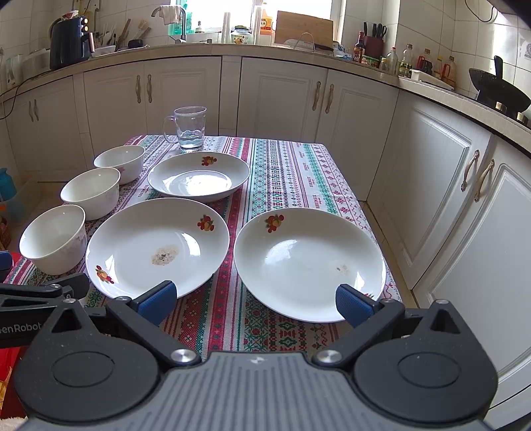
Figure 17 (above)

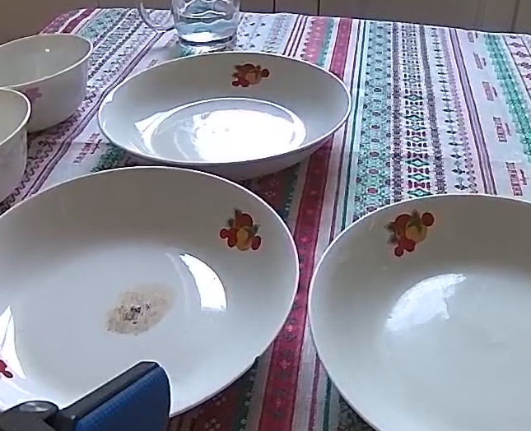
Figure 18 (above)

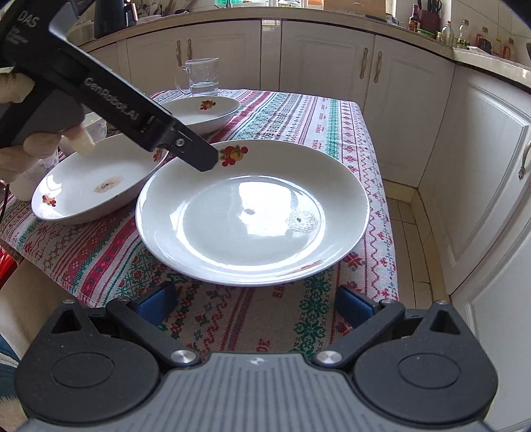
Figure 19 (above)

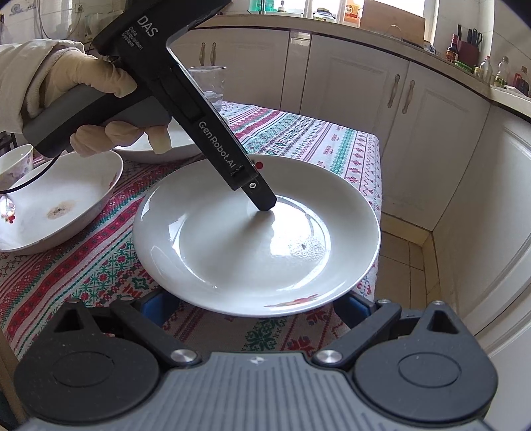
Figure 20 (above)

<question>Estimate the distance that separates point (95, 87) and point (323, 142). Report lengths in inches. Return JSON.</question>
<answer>{"value_in": 13.6}</answer>
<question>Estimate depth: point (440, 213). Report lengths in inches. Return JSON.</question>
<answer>{"value_in": 35.5}</answer>
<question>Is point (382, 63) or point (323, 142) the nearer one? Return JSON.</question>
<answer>{"value": "point (323, 142)"}</answer>
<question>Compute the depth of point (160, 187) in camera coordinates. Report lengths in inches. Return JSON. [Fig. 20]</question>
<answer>{"value_in": 6.9}</answer>
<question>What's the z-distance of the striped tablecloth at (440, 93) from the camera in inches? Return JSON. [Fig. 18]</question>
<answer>{"value_in": 20.2}</answer>
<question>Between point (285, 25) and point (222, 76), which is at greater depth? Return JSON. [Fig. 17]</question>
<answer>{"value": "point (285, 25)"}</answer>
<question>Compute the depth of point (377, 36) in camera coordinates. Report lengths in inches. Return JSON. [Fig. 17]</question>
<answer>{"value_in": 40.8}</answer>
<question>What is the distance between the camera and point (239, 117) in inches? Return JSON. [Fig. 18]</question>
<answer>{"value_in": 18.5}</answer>
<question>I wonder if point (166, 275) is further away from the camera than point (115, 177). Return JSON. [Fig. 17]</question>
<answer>{"value": false}</answer>
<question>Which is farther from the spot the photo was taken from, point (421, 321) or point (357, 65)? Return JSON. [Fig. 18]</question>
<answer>{"value": "point (357, 65)"}</answer>
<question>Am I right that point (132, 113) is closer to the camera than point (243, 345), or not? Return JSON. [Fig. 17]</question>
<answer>{"value": false}</answer>
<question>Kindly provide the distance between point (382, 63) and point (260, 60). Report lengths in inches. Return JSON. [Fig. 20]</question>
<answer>{"value_in": 19.4}</answer>
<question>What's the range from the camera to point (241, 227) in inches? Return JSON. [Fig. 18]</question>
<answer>{"value_in": 13.3}</answer>
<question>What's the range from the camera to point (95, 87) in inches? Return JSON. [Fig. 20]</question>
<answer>{"value_in": 4.7}</answer>
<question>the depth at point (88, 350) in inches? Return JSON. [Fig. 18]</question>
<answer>{"value_in": 11.3}</answer>
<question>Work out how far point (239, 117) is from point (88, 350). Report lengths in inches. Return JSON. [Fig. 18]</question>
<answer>{"value_in": 9.4}</answer>
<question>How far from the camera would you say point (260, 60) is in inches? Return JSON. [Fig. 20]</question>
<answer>{"value_in": 33.8}</answer>
